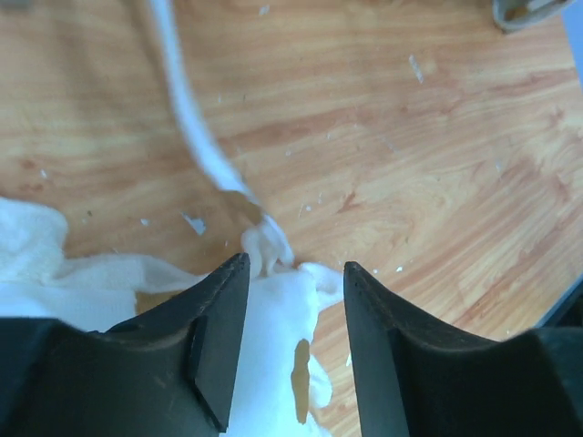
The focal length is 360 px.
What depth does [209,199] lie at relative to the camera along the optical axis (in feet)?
0.696

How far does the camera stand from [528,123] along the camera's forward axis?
43.1 cm

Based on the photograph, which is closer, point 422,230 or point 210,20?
point 210,20

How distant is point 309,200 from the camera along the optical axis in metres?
0.250

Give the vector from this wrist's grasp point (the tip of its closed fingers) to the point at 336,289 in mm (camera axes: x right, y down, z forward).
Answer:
(25, 23, 67)

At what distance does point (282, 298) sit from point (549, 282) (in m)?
0.383

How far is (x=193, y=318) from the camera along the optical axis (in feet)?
0.269

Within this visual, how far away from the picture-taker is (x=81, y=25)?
0.612 feet

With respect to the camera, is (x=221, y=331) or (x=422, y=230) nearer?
(x=221, y=331)

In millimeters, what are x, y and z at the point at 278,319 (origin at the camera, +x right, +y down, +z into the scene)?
(-9, 46, 170)

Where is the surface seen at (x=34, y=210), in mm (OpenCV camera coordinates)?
(-114, -5, 152)

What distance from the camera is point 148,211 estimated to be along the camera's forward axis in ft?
0.636

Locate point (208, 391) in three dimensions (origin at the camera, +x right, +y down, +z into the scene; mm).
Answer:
(-22, 41, 86)

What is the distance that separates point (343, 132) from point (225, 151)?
3.91 inches

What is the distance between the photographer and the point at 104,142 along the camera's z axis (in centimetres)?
18.6

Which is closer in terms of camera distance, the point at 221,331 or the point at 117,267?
the point at 221,331

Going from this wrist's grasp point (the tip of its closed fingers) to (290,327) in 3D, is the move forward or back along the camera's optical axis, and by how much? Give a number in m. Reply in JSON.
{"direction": "forward", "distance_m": 0.024}

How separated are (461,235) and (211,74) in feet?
0.851

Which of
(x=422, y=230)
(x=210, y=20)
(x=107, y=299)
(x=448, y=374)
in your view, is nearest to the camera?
(x=448, y=374)

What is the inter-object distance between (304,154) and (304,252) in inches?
2.74

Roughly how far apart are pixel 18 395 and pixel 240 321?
103 millimetres

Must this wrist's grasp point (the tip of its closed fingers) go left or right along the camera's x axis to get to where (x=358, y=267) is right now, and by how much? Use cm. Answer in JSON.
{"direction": "right", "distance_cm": 2.3}

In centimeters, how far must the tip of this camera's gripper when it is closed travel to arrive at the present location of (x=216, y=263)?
7.7

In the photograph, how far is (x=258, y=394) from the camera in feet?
0.494

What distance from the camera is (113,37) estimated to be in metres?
0.194

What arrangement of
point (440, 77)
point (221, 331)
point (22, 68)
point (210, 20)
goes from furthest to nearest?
point (440, 77), point (210, 20), point (22, 68), point (221, 331)

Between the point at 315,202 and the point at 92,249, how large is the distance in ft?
0.462
